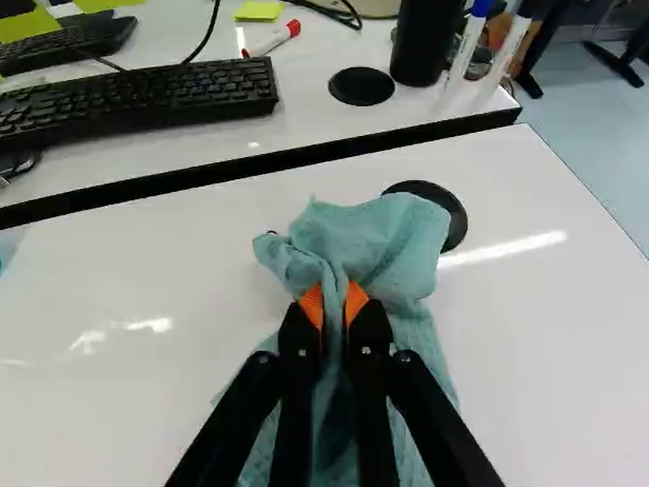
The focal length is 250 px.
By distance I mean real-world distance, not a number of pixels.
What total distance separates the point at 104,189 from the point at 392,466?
1.149 ft

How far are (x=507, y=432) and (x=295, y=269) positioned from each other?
182 millimetres

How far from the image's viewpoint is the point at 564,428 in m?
0.16

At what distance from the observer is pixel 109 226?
0.26 m

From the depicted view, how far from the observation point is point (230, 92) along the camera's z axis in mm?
309

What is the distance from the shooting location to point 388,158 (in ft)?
0.95

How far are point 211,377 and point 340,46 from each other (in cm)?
47.8

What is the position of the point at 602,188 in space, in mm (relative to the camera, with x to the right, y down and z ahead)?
(1443, -288, 1236)

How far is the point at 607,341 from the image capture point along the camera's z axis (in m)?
0.18

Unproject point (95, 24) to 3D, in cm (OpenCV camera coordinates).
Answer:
(-40.5, -38.6, 44.5)

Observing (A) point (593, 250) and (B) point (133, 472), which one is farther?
(A) point (593, 250)

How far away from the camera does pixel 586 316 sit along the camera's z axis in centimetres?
19.5

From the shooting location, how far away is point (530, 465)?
15.1 cm

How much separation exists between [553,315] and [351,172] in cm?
22.7

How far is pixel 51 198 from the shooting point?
27.1 cm

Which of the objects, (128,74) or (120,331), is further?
(128,74)

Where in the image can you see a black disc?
[454,212]

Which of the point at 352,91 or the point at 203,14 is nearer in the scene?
the point at 352,91
